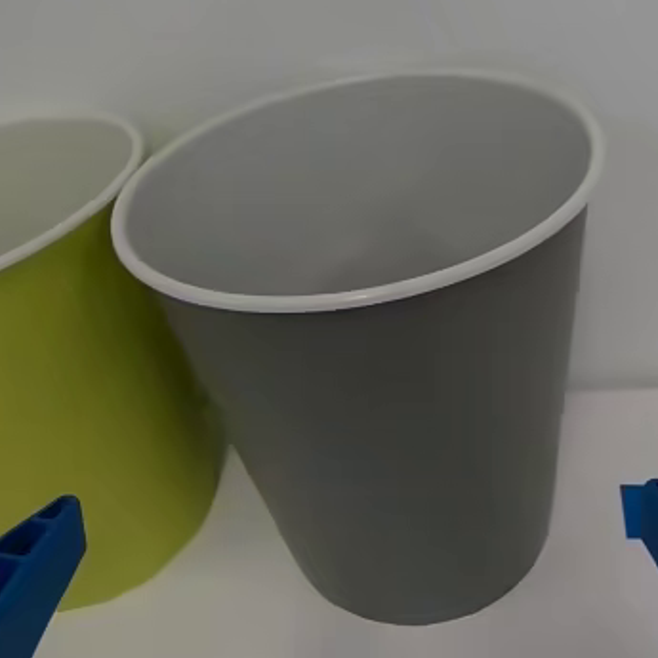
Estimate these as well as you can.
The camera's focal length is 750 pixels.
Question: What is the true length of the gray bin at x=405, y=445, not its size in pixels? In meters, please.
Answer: About 0.263 m.

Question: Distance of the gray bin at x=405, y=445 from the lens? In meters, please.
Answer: About 0.297 m.

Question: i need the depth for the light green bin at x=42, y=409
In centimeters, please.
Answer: About 34.0 cm.

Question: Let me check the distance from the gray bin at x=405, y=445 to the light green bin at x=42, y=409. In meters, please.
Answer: About 0.168 m.

